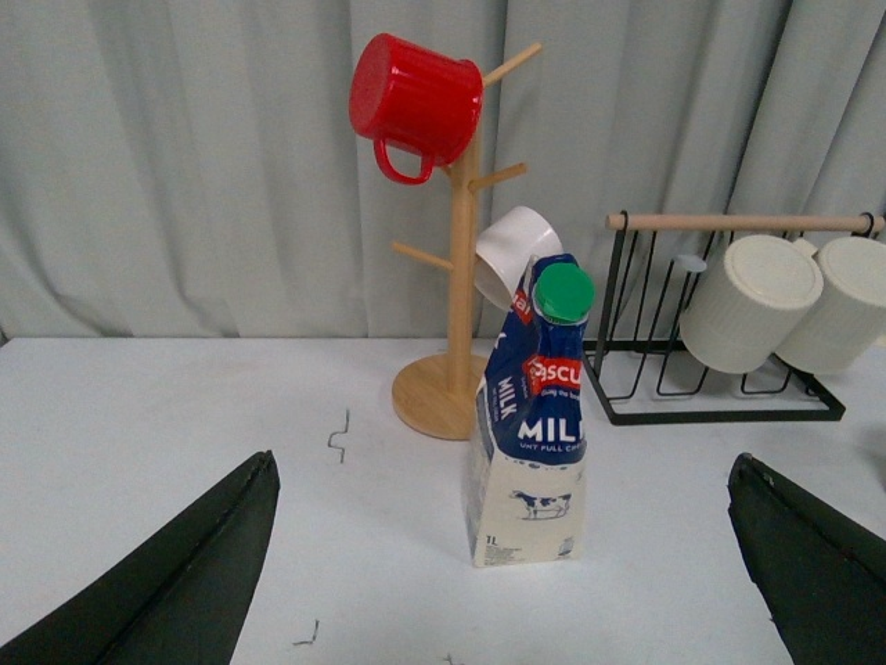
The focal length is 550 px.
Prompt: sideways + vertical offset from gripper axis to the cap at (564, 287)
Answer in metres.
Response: 0.053 m right; 0.048 m down

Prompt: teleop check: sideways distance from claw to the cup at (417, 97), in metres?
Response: 0.025 m left

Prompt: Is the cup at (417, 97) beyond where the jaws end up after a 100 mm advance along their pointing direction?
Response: Yes

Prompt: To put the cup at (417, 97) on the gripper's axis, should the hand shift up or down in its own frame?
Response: Up

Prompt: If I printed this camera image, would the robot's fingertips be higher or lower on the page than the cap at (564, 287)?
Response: Lower

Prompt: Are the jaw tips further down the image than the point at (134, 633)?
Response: No

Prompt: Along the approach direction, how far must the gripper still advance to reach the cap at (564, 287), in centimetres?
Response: Approx. 18.1 cm

